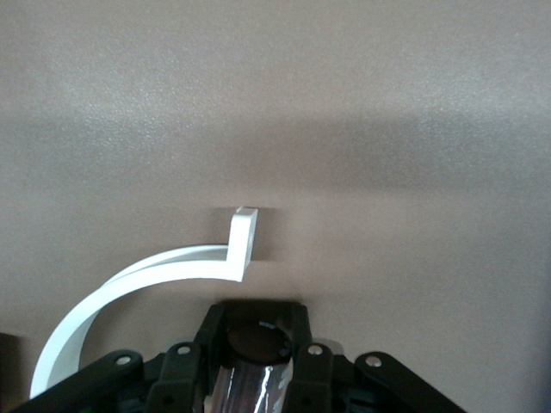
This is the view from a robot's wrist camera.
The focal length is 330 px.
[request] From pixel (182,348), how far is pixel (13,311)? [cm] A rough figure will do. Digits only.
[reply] 11
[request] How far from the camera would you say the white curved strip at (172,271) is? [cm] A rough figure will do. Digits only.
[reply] 13
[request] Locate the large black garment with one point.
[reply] No large black garment in view
